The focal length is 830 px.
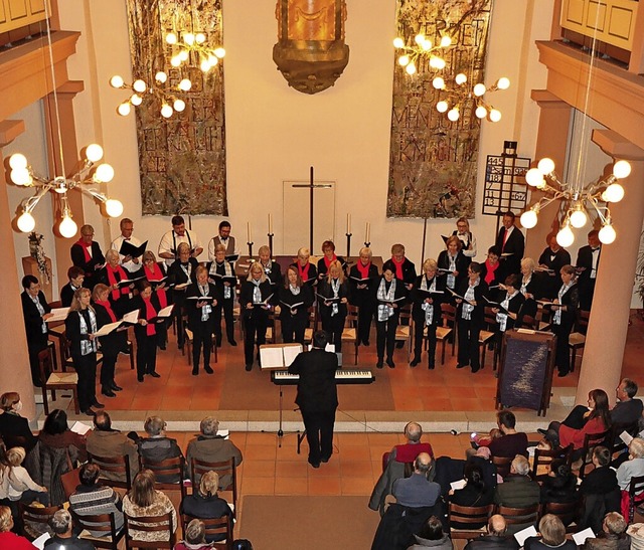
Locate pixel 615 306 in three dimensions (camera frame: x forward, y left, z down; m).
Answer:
(10.81, -3.84, 0.41)

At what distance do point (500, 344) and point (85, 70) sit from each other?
8.37m

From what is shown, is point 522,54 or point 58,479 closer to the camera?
point 58,479

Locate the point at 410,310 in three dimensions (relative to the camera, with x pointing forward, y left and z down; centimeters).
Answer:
(1332, -142, 57)

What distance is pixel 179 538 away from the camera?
359 inches

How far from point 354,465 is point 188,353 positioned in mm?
3738

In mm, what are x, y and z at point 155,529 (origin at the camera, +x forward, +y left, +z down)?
(7629, 1539, 2352)

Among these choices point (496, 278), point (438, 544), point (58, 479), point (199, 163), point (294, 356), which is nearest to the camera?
point (438, 544)

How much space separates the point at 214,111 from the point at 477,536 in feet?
31.2

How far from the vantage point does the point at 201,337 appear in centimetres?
1220

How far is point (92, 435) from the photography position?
8.85 m

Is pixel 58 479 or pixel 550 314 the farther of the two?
pixel 550 314

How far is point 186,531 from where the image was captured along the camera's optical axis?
695 cm

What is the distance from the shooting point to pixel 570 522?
8281 millimetres

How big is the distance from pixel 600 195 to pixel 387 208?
8320 mm

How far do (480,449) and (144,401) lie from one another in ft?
16.8

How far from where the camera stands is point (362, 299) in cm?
1287

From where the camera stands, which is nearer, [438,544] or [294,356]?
[438,544]

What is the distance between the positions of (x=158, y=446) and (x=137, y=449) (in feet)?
1.00

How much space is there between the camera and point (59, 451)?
28.5ft

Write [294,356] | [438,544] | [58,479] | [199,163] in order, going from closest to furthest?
[438,544], [58,479], [294,356], [199,163]

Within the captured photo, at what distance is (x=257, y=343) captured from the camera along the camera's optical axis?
1264 centimetres

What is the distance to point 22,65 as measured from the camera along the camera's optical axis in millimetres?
11219
